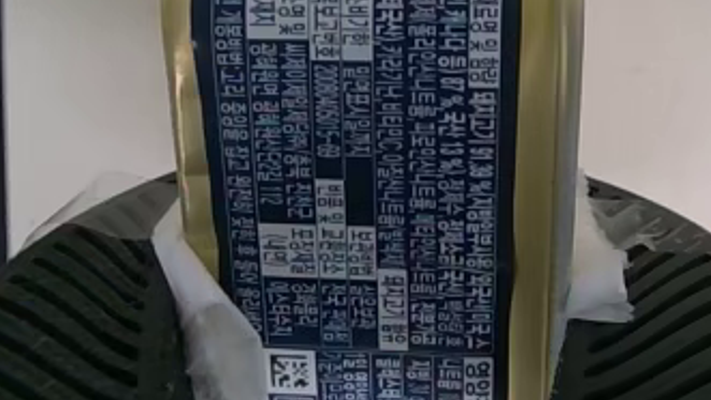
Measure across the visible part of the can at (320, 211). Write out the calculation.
Physical span ≈ 4.7 cm
Opposite edges: (183, 211), (572, 211)
Span in the image = 572 - 183 = 389 px
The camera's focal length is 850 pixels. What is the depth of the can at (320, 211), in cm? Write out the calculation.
Distance from the camera = focal length × physical span / span in the image = 850 × 4.7 / 389 = 10.3 cm
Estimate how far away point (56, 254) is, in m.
0.10
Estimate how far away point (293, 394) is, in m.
0.11
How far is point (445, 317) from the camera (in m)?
0.10
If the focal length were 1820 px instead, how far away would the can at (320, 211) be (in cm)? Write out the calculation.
Distance from the camera = focal length × physical span / span in the image = 1820 × 4.7 / 389 = 22.0 cm
